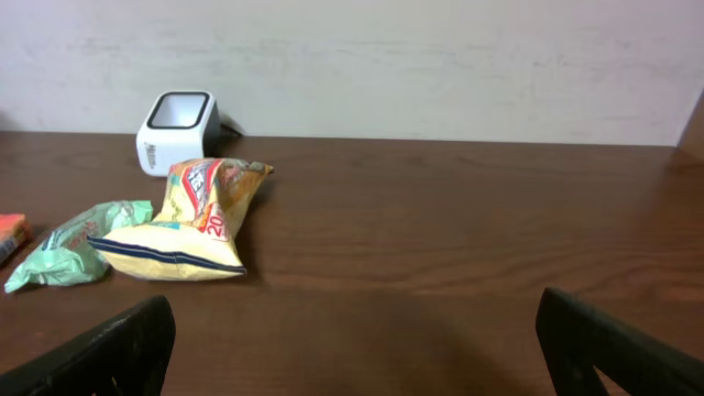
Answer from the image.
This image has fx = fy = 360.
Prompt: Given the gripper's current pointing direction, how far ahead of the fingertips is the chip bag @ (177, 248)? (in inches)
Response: 6.8

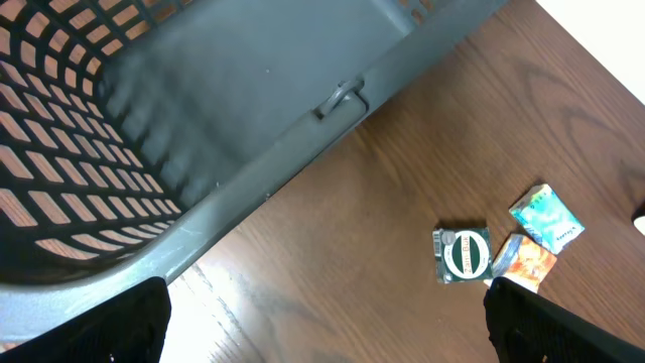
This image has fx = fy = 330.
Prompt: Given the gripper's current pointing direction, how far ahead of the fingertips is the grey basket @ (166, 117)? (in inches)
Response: 12.3

